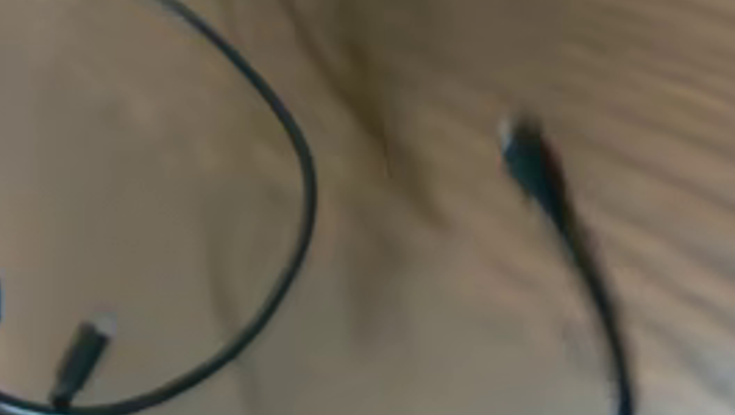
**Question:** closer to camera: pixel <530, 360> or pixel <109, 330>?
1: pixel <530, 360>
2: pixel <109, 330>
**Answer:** 1

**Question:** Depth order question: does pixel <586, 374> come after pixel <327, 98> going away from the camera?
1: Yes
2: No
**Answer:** 2

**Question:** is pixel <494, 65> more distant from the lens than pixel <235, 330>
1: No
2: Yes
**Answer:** 1

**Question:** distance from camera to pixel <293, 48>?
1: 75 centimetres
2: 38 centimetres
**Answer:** 2

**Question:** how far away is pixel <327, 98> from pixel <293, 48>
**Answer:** 3 centimetres

